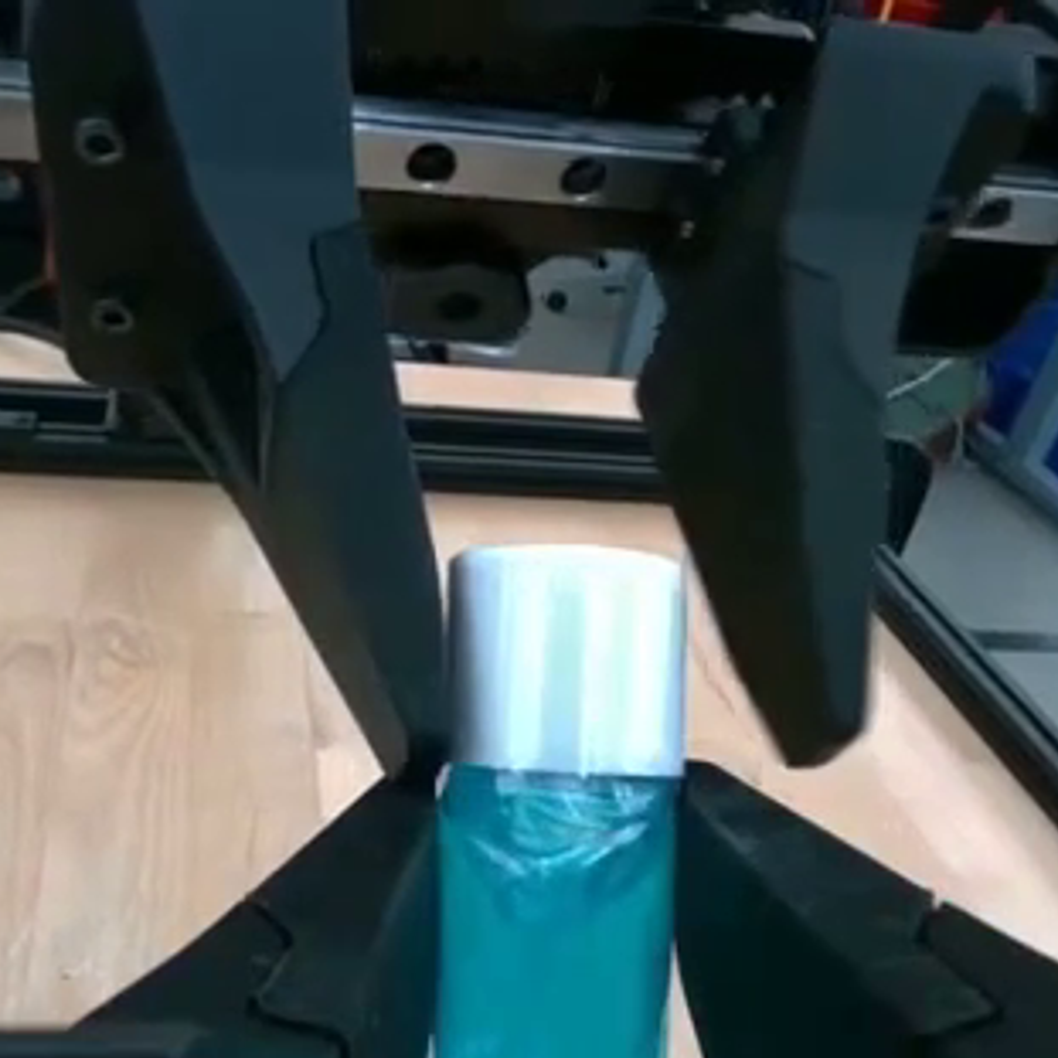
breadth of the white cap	2.1 cm
